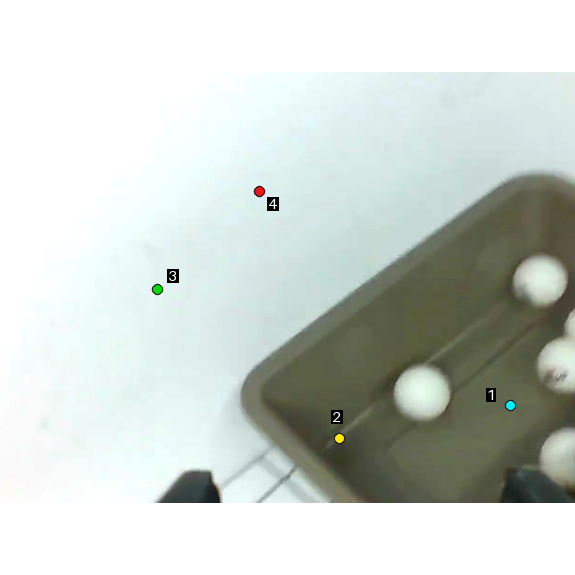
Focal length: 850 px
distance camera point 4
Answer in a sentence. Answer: I'd say 18.8 in.
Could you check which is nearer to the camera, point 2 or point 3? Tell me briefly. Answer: Point 3.
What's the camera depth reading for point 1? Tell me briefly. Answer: About 23.9 in from the camera.
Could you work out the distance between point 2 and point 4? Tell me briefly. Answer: Close to 8.7 in.
